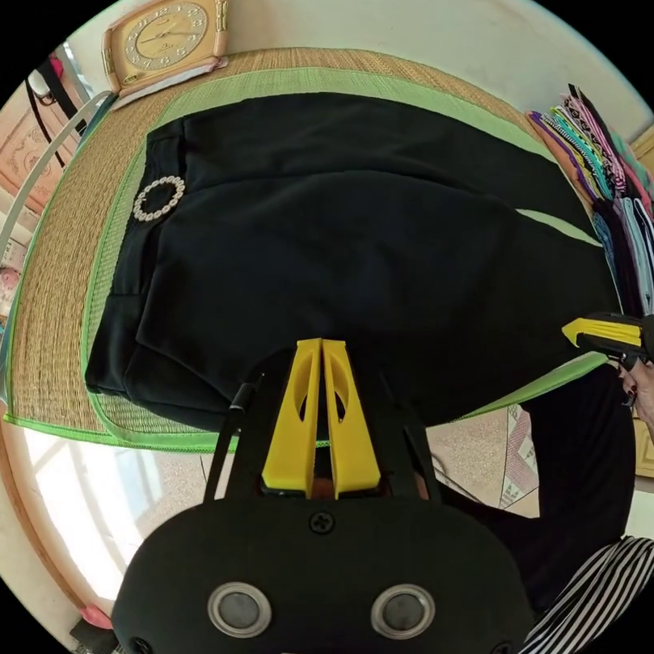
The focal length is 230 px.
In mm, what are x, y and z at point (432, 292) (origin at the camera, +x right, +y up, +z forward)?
(104, 36, 210)

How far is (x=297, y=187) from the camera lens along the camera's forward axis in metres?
0.22

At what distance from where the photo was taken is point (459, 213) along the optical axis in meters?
0.23

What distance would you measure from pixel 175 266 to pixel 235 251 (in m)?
0.06

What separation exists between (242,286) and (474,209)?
0.29m

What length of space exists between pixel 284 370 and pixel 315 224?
164 mm

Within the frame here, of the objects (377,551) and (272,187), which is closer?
(377,551)

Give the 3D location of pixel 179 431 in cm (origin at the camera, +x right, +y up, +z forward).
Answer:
(-15.0, -10.2, 18.4)

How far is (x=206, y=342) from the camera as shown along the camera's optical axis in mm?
180

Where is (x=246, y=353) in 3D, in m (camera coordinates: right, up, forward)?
(-0.068, -0.022, 0.183)

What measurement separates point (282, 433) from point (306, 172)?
0.27 metres

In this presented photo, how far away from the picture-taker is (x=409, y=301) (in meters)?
0.21

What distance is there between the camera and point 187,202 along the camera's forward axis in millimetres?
212

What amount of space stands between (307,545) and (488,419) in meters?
1.12

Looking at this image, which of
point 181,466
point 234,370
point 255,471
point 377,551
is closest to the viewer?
point 377,551

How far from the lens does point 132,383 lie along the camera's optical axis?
0.17 metres

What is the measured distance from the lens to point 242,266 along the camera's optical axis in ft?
0.64

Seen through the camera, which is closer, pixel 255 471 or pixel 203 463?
pixel 255 471

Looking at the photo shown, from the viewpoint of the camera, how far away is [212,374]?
0.582 feet

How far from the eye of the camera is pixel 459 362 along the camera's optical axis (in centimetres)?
19.8

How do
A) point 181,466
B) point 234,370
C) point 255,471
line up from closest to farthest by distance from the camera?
point 255,471, point 234,370, point 181,466

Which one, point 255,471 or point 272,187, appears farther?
point 272,187

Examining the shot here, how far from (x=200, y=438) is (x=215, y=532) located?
0.614 feet
